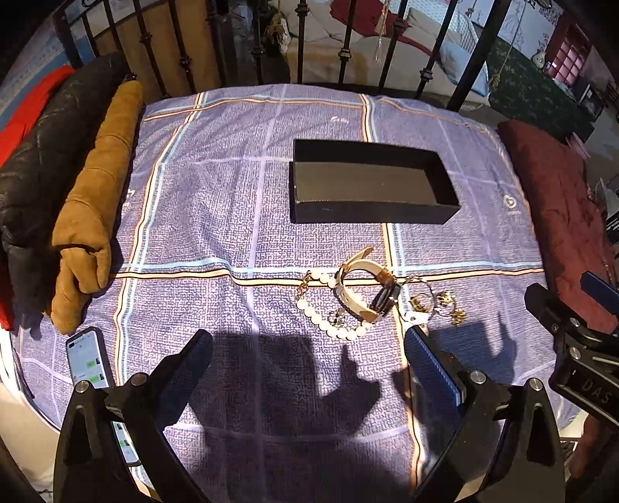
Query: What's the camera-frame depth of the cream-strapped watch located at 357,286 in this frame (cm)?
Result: ~24.0 centimeters
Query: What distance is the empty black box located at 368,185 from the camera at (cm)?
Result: ~29.0 centimeters
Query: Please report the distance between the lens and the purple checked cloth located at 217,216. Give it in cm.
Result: ~25.5 centimeters
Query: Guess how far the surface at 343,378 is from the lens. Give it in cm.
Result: ~19.6 centimeters
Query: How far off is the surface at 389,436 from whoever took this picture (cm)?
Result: ~16.8 centimeters
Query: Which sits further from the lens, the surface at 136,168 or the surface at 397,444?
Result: The surface at 136,168
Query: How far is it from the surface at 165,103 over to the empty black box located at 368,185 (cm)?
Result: ~44.3 centimeters
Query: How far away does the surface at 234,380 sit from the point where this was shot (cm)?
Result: ~18.7 centimeters
